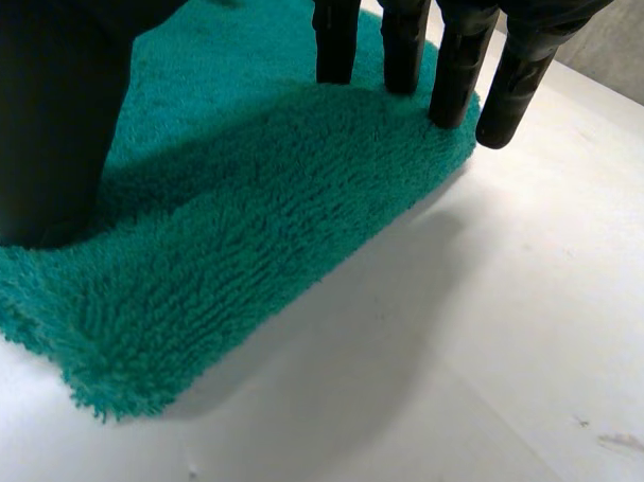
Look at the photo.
Query: In this picture, how far from the camera is point x=537, y=136? Answer in cm. Roughly is fine.
Result: 30 centimeters
Query: Measured from the camera, is point x=99, y=260 farther than point x=479, y=188?
Result: no
Query: From the camera, how far is point x=566, y=476? Answer in cm. Roughly is fine.
Result: 11 centimeters
Query: Quick check: how far is point x=508, y=298 from point x=501, y=438? Answer in cm. Roughly is fine.
Result: 6 centimeters
Query: Give me the depth of point x=184, y=446. Answer in cm. Roughly is fine.
Result: 9 centimeters
Query: Does point x=508, y=298 appear deeper in the image than point x=501, y=438?
Result: yes
